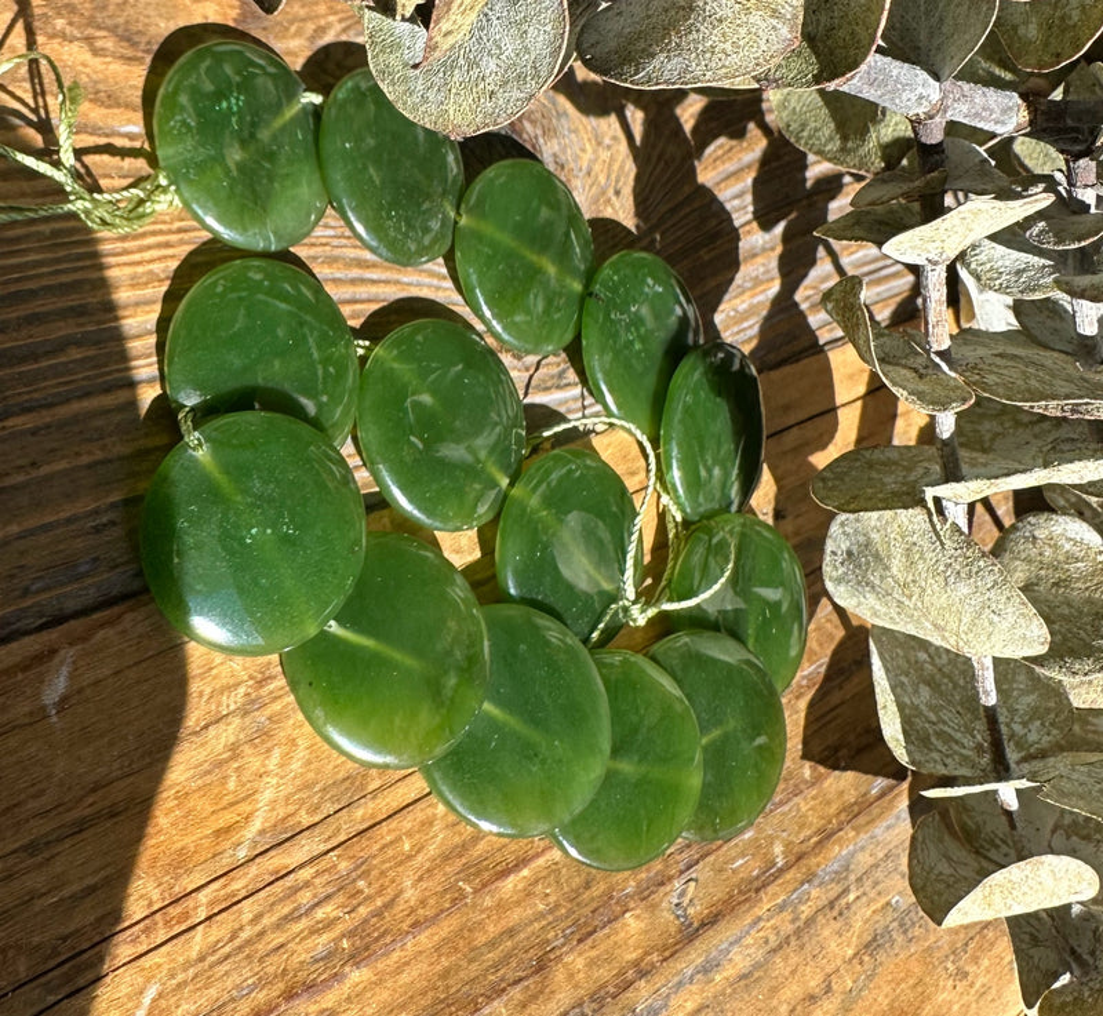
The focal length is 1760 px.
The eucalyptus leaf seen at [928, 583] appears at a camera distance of 22.5 cm.
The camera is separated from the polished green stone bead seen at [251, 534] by 20.1 cm.
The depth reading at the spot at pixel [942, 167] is 21.9 cm.
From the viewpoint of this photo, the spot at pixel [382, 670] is 21.0 cm away.
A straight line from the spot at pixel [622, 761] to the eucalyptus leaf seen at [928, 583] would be 4.5 cm long.
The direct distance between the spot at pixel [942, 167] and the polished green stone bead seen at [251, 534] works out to 9.6 cm.
